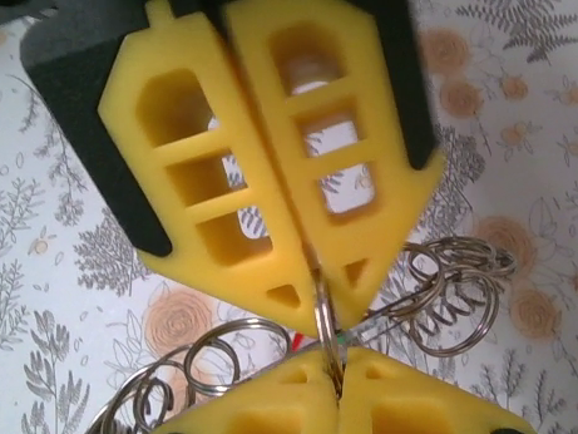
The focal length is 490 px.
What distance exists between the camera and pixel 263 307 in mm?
91

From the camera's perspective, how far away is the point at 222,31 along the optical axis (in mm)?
72

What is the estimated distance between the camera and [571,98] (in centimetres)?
31.6

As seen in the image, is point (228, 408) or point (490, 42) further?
point (490, 42)

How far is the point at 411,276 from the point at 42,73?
0.25 m

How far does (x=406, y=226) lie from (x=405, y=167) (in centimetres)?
1.1

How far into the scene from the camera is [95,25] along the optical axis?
0.07 meters

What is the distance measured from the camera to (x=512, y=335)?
0.27 meters

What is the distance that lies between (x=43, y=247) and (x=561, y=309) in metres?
0.31

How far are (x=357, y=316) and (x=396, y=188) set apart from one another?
0.088 ft

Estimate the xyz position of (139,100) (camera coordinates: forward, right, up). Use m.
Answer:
(0.074, -0.022, 0.017)

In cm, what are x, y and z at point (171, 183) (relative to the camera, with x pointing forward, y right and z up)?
(8.0, -1.9, 0.5)

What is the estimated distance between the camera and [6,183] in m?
0.33

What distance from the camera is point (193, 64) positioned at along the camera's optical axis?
71 millimetres

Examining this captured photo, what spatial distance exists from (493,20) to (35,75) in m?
0.35

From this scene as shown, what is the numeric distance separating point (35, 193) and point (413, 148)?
30.6 centimetres

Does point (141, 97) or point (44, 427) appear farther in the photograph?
point (44, 427)

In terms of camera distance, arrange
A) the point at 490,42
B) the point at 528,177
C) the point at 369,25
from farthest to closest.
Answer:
1. the point at 490,42
2. the point at 528,177
3. the point at 369,25

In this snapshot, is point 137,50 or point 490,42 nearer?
point 137,50

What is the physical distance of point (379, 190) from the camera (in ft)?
0.27

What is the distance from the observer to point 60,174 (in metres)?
0.33

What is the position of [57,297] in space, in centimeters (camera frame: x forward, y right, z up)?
(30.1, -13.5, -4.7)

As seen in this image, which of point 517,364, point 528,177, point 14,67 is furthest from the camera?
point 14,67
